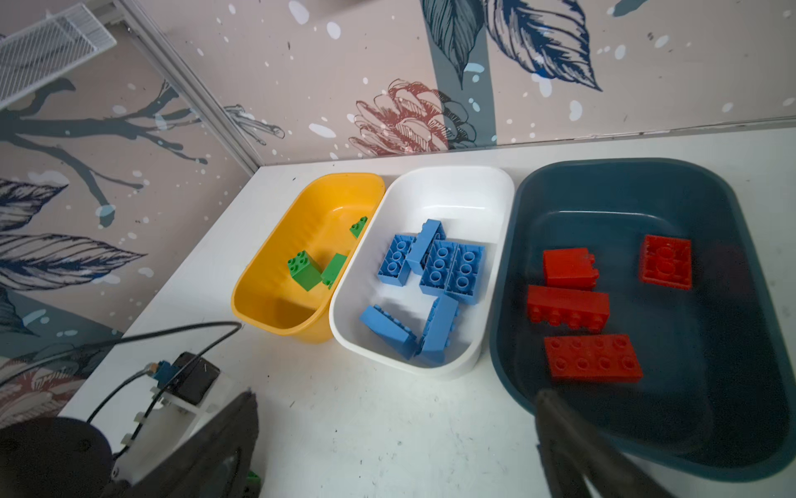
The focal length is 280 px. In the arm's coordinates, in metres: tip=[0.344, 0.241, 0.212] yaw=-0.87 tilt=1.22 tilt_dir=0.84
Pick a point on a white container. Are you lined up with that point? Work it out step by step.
White container: pixel (452, 181)
Spot straight below the gripper: (477, 467)
Gap right in the picture ~ 0.031 m (measured parallel to the ground, though from here the point appears left of the landing spot)
Gap up in the picture ~ 0.285 m
Picture right, in the arm's axes = (cos(yaw), sin(yaw)) = (cos(-0.87), sin(-0.87)) = (0.645, -0.764)
Picture up, in the arm's axes = (-sin(yaw), cos(yaw)) = (0.764, 0.645)
Move = gap right * picture right + gap up * picture up = 0.031 * (0.645, -0.764) + 0.285 * (0.764, 0.645) = (0.238, 0.160) m
New position = tip + move = (0.344, 0.241) + (0.238, 0.160) = (0.582, 0.401) m
Distance to move = sqrt(0.238**2 + 0.160**2) = 0.287 m
Lined up (within 0.02 m)? 0.287 >= 0.02, so no
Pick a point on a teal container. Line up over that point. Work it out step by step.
Teal container: pixel (603, 168)
Spot straight below the gripper: (477, 467)
Gap right in the picture ~ 0.183 m
Gap up in the picture ~ 0.220 m
Picture right, in the arm's axes = (cos(yaw), sin(yaw)) = (cos(-0.87), sin(-0.87)) = (0.645, -0.764)
Picture up, in the arm's axes = (-sin(yaw), cos(yaw)) = (0.764, 0.645)
Move = gap right * picture right + gap up * picture up = 0.183 * (0.645, -0.764) + 0.220 * (0.764, 0.645) = (0.286, 0.002) m
New position = tip + move = (0.344, 0.241) + (0.286, 0.002) = (0.630, 0.243) m
Distance to move = sqrt(0.286**2 + 0.002**2) = 0.286 m
Lined up already (within 0.02 m)? 0.286 >= 0.02, so no
